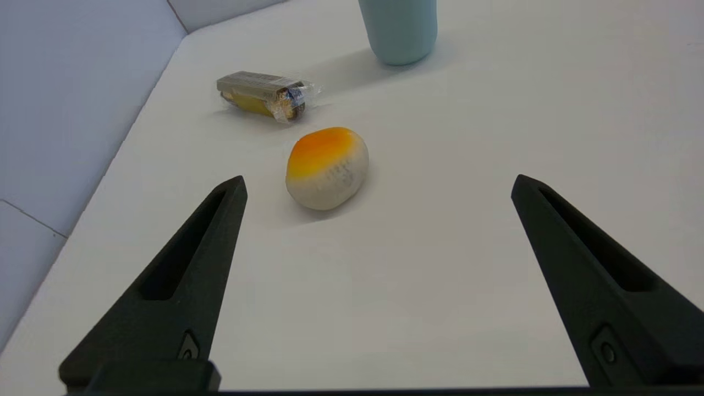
Question: Quick one: the pale blue plastic cup at (399, 27) or the orange-and-white oval squishy bun at (327, 167), which is farther out from the camera?
Answer: the pale blue plastic cup

Question: Looking at this photo, what's the depth of pixel (522, 74)?
Answer: roughly 29.8 centimetres

Question: Is pixel (172, 254) at a shallower depth than pixel (260, 121)?
Answer: yes

Question: Any idea how far the orange-and-white oval squishy bun at (327, 167) is from pixel (227, 159)?
Answer: roughly 14.3 centimetres

Question: Which one is deeper in the image, pixel (468, 73) or pixel (246, 61)?
Answer: pixel (246, 61)

Question: Give the depth of pixel (460, 212) relative to the camera.
Answer: roughly 22.8 centimetres

Question: Distance of pixel (227, 159) from the lens?
Answer: roughly 33.6 centimetres

Question: distance from pixel (260, 121) to the pale blue plastic cup at (399, 27)?
Answer: roughly 16.2 centimetres

